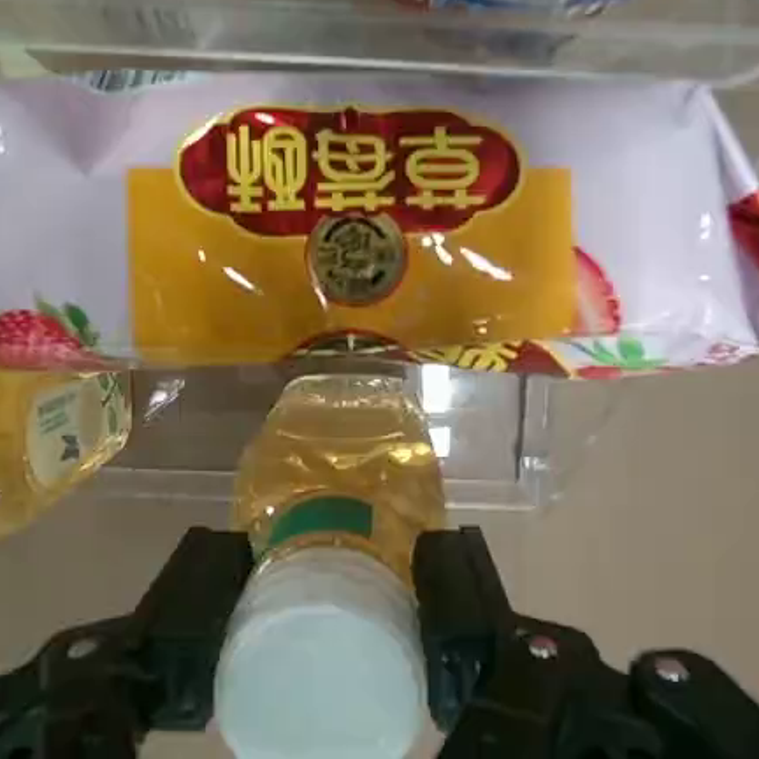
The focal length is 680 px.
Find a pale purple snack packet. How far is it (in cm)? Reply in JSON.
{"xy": [341, 224], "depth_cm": 12.4}
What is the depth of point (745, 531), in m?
0.322
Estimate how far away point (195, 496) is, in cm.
31.2
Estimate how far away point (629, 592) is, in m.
0.325
